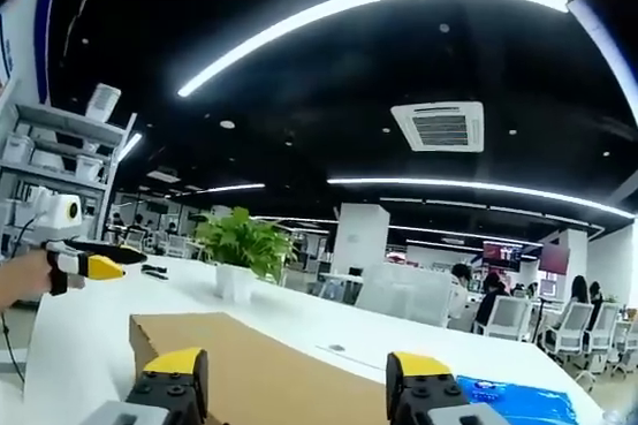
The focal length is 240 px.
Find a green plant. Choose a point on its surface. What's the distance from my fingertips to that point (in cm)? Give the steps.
Where the fingertips would meet: pixel (309, 344), depth ≈ 12.8 cm
Green plant: pixel (235, 240), depth ≈ 79.2 cm
Ahead = object depth - fingertip depth = 79.2 - 12.8 = 66.4 cm
Right of the fingertips ≈ -19.0 cm
Down from the fingertips ≈ -7.1 cm
Straight-line distance = sqrt(ahead^2 + right^2 + down^2) = sqrt(66.4^2 + (-19.0)^2 + (-7.1)^2) = 69.4 cm
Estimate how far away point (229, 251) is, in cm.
80.5
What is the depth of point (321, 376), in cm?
20.5
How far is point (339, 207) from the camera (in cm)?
530.7
